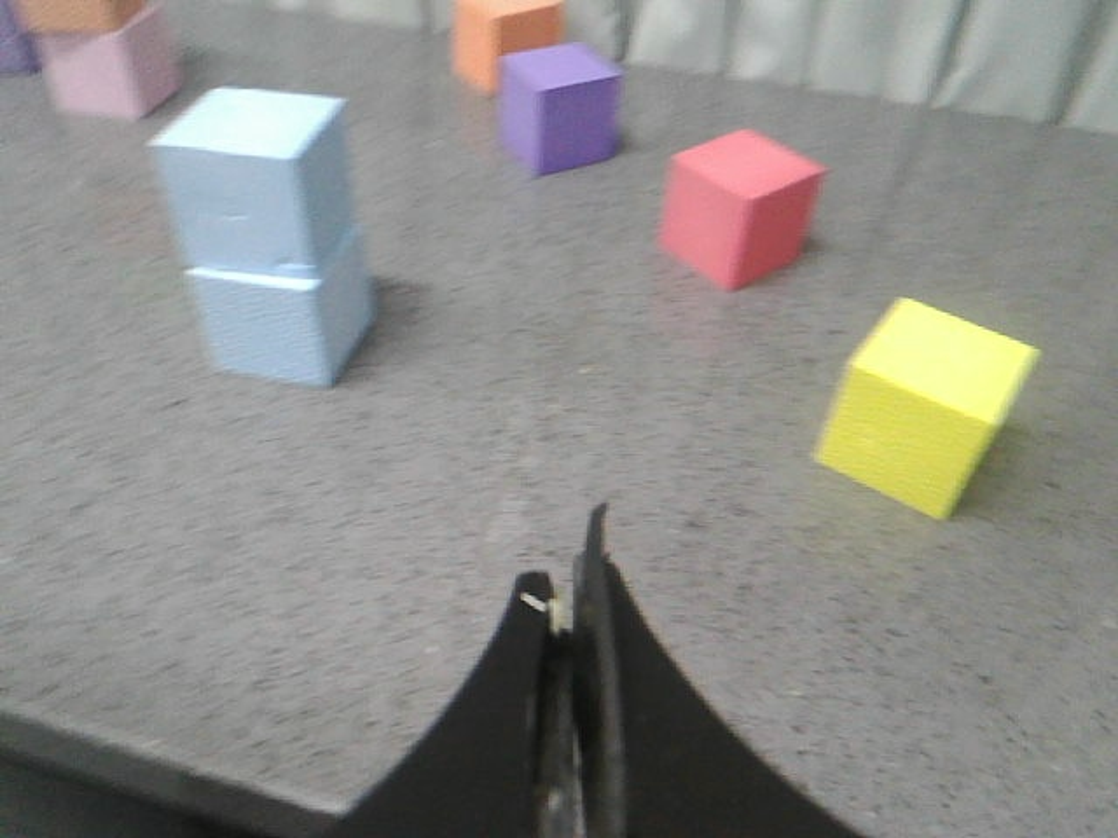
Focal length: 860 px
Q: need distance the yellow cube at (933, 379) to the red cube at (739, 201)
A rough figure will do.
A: 16 cm.
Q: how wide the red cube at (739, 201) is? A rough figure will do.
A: 9 cm.
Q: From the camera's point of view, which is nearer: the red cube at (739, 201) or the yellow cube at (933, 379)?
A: The yellow cube.
